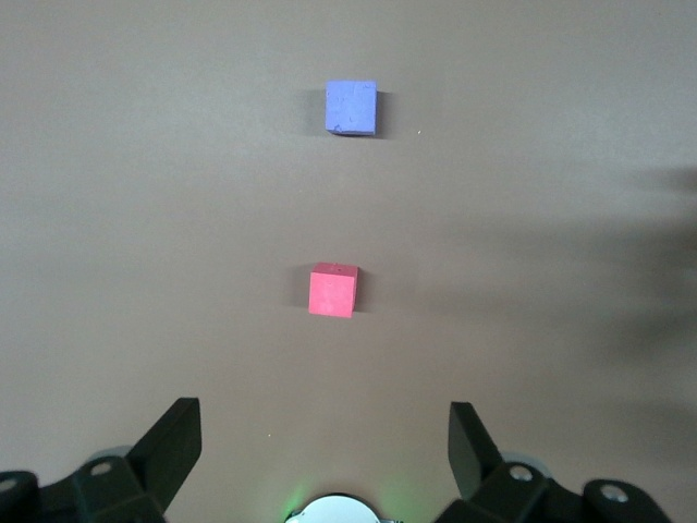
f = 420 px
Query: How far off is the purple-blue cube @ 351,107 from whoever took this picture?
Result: Approximately 0.517m.
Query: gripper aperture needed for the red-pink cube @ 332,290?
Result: Approximately 0.063m.
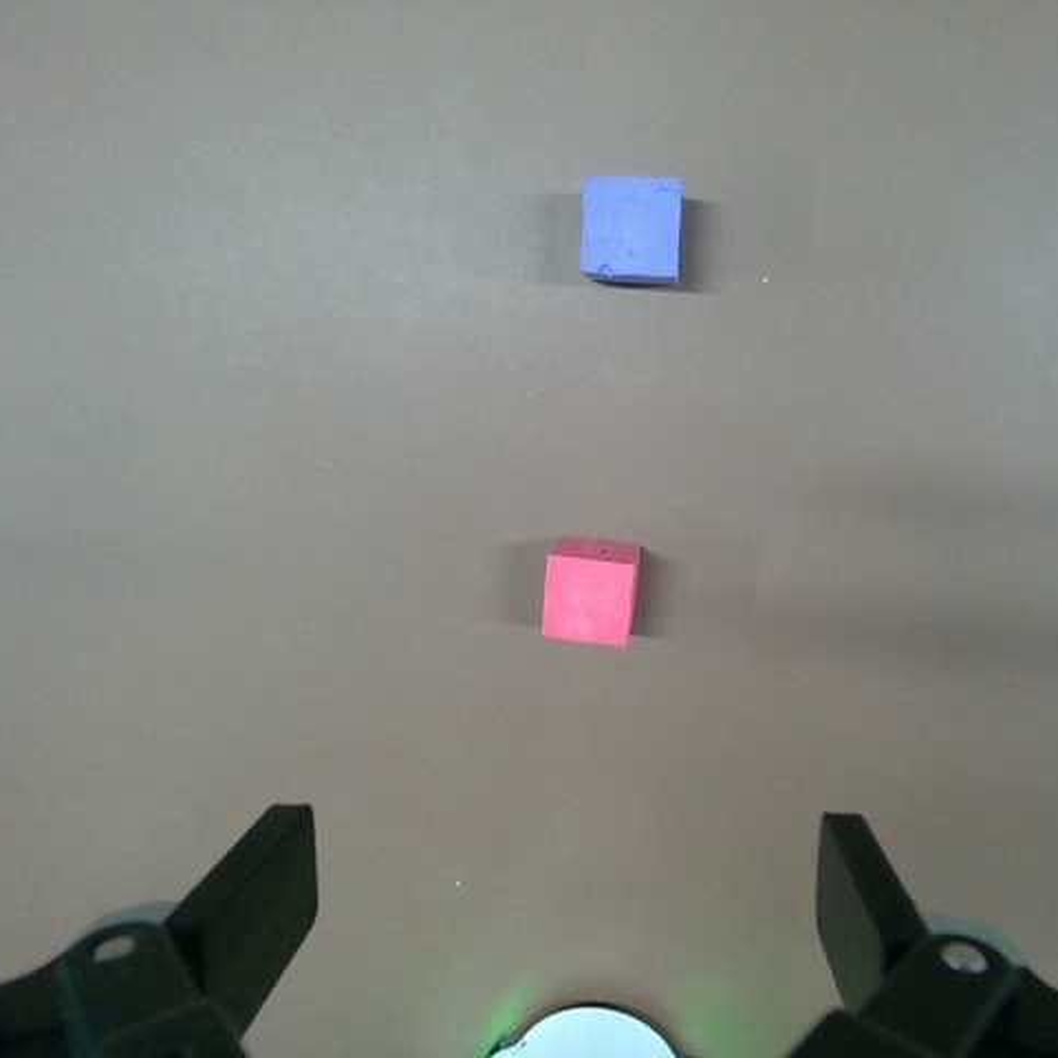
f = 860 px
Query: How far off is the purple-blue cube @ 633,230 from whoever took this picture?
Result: Approximately 0.530m.
